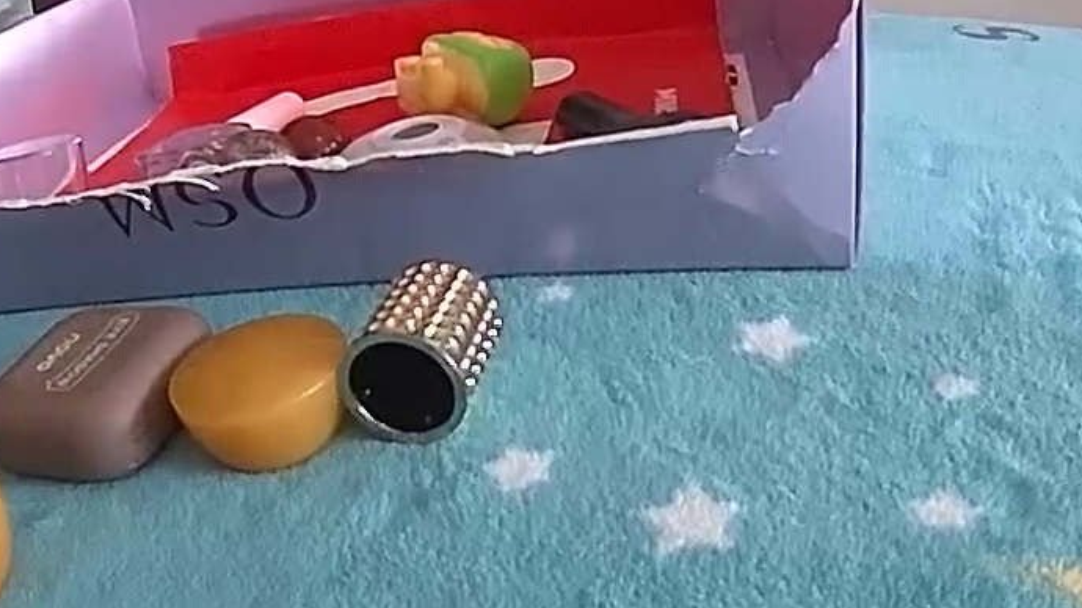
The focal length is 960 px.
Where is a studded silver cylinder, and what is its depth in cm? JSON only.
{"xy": [425, 345], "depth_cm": 16.8}
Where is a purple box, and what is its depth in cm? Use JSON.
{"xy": [703, 196], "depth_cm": 20.6}
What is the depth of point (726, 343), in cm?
19.9
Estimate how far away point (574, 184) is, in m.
0.205
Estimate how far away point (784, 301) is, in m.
0.211
